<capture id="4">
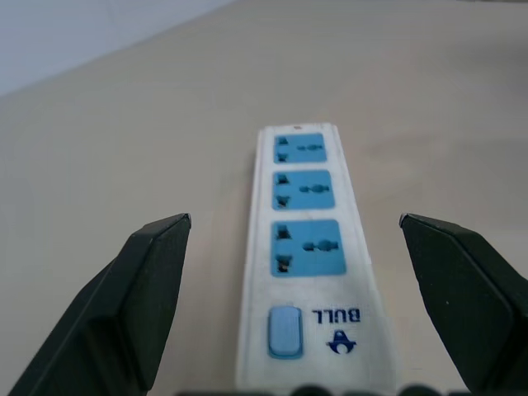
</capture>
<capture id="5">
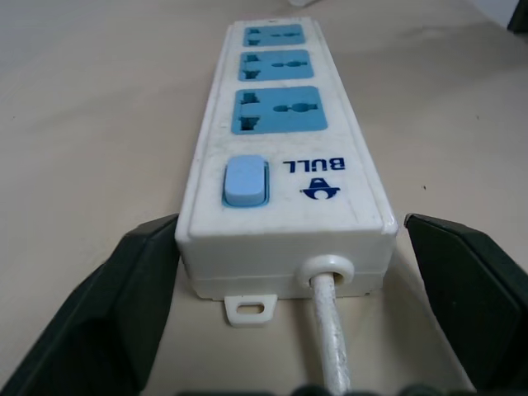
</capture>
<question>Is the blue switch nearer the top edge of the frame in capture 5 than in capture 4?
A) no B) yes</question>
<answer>B) yes</answer>
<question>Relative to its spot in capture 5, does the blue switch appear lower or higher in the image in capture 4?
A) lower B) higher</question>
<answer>A) lower</answer>
